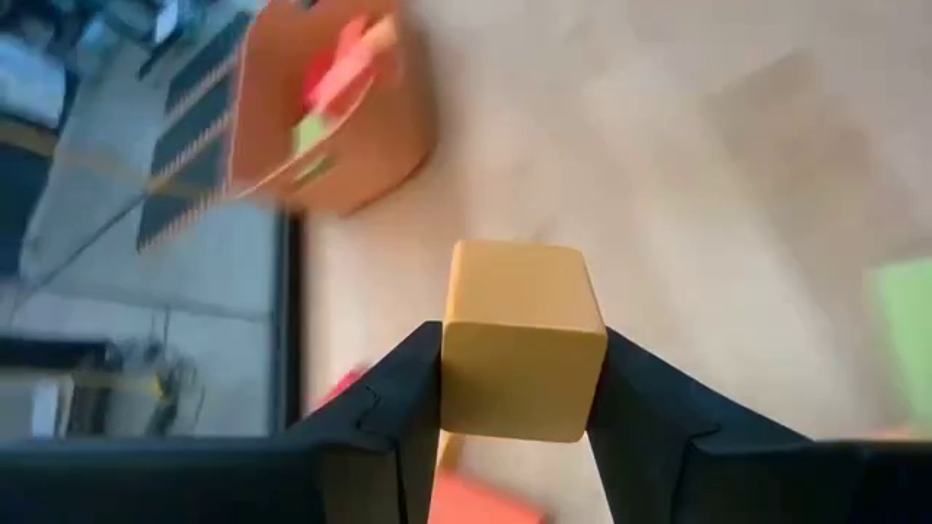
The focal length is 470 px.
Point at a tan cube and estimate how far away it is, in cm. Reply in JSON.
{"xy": [520, 339], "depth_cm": 8.1}
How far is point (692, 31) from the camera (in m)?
0.247
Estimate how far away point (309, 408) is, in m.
0.317
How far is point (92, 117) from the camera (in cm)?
387.4
